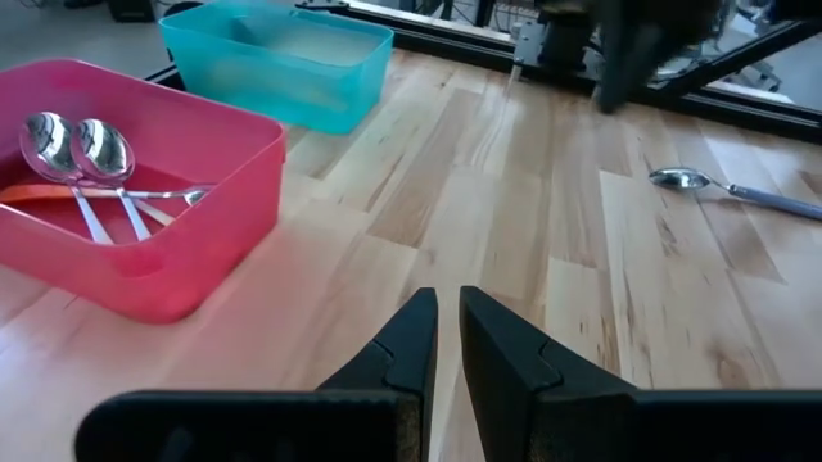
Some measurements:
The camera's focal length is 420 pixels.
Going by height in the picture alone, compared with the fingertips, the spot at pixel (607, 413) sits lower.
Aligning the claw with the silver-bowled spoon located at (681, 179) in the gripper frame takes 9.6 in right and 1.1 in down.
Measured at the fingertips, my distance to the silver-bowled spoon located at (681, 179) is 15.0 in.
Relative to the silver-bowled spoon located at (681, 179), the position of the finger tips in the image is lower.
